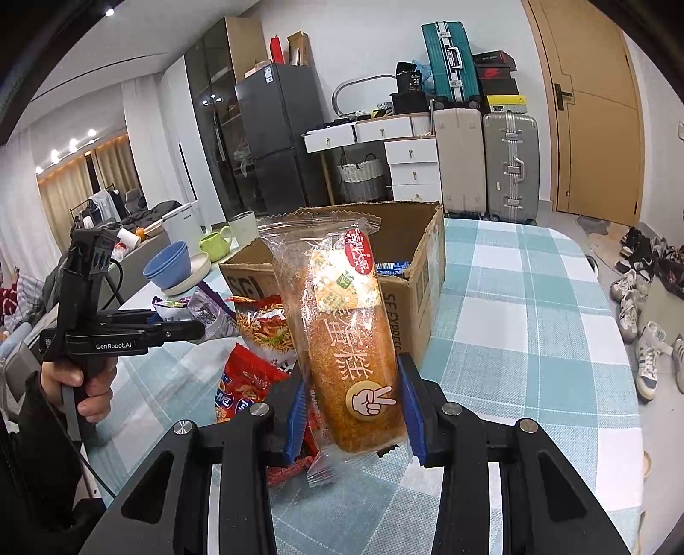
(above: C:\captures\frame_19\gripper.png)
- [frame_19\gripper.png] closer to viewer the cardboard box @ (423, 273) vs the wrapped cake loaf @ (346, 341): The wrapped cake loaf
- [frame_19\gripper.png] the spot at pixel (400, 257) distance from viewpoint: 34 cm
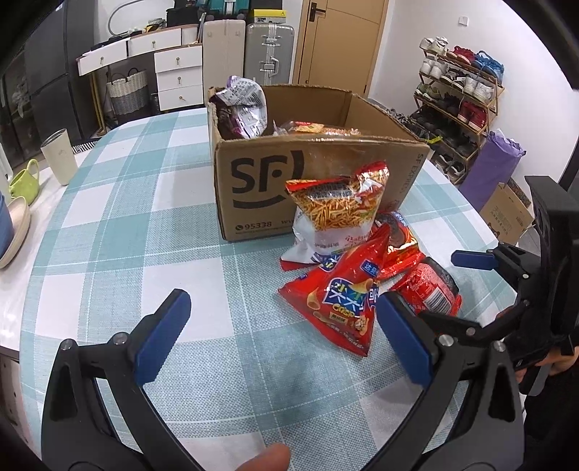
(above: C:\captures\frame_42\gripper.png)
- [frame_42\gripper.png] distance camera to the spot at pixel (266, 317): 22 cm
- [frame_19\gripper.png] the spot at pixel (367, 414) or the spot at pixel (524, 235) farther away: The spot at pixel (524, 235)
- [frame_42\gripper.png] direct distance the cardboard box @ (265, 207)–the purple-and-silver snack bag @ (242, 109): 14 cm
